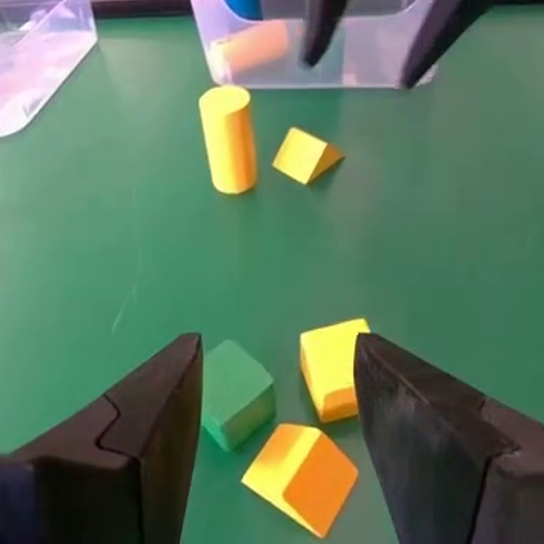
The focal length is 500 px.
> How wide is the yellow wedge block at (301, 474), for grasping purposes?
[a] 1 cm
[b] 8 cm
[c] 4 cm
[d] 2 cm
c
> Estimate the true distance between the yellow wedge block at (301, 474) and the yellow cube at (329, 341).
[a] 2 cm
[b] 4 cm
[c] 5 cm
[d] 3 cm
c
